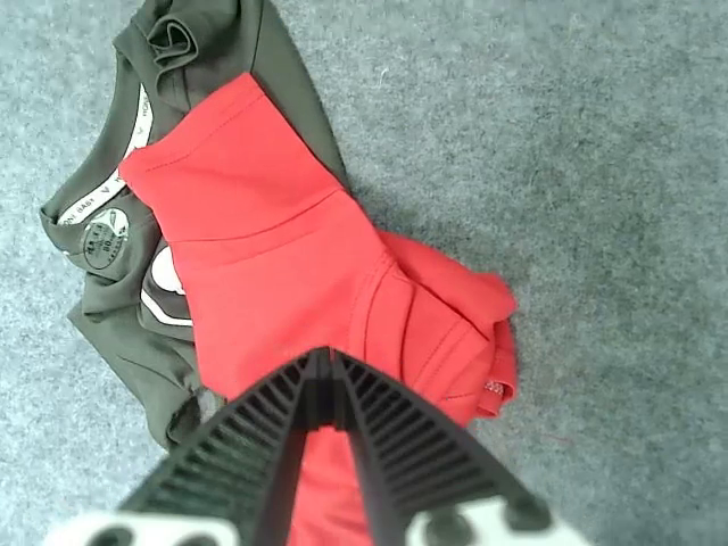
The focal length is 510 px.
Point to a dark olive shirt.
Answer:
[279, 80]

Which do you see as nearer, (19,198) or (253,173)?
(253,173)

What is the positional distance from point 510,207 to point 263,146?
0.463 feet

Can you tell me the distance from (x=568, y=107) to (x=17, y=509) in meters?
0.398

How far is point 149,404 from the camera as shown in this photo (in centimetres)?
28.5

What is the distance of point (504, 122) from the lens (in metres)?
0.287

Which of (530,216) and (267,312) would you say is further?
(530,216)

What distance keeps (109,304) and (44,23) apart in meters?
0.192

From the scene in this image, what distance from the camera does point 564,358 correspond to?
0.276m

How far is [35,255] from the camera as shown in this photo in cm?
31.6

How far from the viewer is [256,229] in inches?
10.38

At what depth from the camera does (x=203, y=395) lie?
0.293 metres

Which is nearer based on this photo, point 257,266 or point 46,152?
point 257,266

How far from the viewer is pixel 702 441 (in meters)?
0.266

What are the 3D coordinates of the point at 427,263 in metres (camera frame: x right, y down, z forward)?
(0.031, -0.005, 0.245)

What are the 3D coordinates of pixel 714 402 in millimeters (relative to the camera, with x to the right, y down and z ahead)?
(183, 66, 266)

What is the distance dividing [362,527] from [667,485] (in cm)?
16.0

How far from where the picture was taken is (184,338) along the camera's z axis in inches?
11.18
